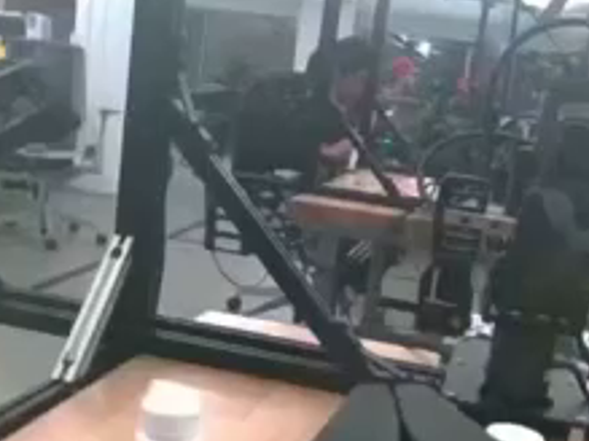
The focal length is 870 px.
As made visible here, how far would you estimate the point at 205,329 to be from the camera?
87.1cm

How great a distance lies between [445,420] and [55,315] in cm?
81.3

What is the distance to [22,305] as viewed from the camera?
2.866 feet

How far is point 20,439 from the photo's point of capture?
0.613 meters

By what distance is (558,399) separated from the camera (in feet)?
2.478

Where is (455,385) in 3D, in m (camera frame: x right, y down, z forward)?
(0.144, 0.148, 0.768)

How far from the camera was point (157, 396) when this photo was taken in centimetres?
54.1

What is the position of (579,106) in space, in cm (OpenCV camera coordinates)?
(20.3, -8.0, 63.1)

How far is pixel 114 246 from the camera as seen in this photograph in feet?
2.726

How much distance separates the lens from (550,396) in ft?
2.485

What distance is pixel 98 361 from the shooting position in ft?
2.607

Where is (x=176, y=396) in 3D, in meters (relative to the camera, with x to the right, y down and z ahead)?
(-0.073, 0.110, 0.534)

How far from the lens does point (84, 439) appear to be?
62.6cm
